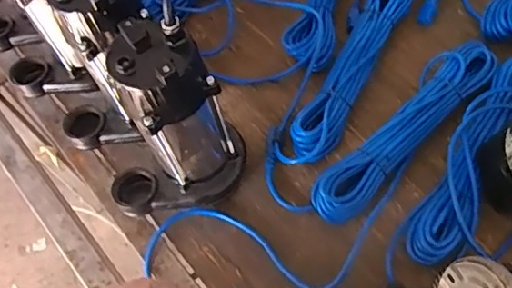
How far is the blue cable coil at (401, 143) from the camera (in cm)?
72.6
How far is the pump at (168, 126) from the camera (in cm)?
58.6
